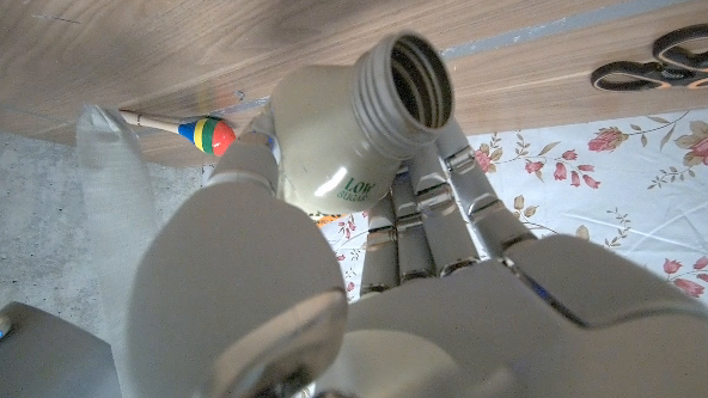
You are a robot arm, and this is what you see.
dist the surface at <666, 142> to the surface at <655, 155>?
2.0 centimetres
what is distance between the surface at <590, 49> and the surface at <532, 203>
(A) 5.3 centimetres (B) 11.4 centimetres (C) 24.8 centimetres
C
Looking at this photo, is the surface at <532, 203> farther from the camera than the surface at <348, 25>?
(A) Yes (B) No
A
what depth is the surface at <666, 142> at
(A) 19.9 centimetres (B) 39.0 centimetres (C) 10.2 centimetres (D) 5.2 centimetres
B
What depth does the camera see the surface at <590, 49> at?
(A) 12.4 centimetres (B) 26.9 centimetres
B
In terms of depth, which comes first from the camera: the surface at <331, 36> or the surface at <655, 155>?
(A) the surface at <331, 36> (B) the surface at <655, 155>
A
